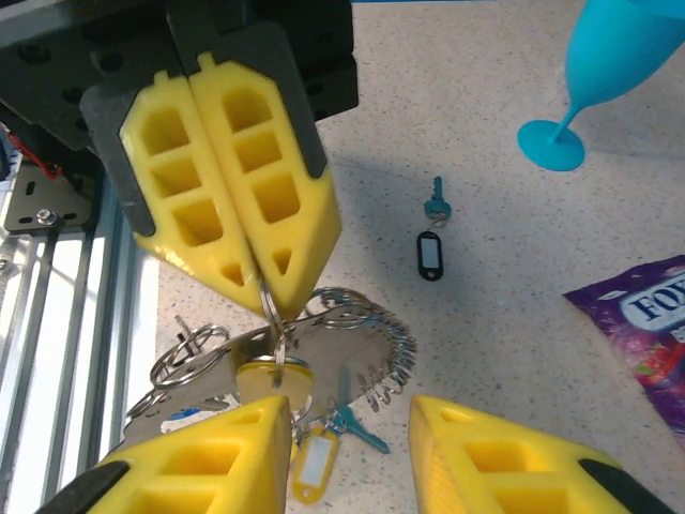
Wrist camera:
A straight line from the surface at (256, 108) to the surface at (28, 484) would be 30.1 cm long.
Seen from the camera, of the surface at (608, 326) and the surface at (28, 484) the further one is the surface at (608, 326).
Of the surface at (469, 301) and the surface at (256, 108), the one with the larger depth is the surface at (469, 301).
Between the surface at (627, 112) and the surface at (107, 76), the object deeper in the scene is the surface at (627, 112).
